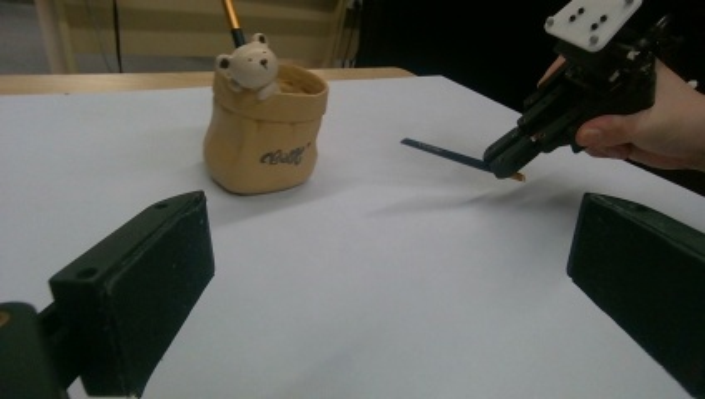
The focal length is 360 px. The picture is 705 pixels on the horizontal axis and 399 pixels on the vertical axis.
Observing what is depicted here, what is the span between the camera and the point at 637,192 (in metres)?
0.44

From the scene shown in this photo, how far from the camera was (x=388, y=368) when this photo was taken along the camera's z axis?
6.91 inches

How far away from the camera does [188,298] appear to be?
0.08 m

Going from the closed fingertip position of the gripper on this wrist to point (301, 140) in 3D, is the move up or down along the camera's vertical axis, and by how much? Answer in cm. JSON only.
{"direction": "up", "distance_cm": 4.9}

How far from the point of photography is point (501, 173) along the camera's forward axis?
0.31 m

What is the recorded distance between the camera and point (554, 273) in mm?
271

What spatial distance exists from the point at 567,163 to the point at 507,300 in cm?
31.3

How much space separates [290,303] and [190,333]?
5.0cm

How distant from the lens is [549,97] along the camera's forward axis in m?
0.31

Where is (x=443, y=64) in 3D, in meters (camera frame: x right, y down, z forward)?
(0.345, -0.516, 1.368)

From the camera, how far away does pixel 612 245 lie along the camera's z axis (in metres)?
0.08

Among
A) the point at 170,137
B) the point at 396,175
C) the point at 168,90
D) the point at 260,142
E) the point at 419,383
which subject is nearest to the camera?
the point at 419,383

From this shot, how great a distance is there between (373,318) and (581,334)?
0.14m

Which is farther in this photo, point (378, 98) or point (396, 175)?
point (378, 98)

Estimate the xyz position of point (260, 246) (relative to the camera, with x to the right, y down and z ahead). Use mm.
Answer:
(-56, 29, 221)

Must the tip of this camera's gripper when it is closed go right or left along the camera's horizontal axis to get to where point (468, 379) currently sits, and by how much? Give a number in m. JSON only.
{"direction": "right", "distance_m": 0.049}

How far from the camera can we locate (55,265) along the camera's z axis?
0.582 feet

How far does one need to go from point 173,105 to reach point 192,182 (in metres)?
0.13

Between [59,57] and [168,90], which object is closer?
[168,90]

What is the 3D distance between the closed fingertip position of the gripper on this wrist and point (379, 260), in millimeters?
128

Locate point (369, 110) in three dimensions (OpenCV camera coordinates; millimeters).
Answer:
(22, -113, 459)

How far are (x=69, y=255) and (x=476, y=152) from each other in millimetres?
393

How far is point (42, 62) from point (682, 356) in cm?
262.5

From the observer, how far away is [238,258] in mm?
210

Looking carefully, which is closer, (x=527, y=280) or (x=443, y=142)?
(x=527, y=280)

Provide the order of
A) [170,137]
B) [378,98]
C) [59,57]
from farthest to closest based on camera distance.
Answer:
[59,57], [378,98], [170,137]

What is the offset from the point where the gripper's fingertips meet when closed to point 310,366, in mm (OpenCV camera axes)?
(-29, 70, 53)
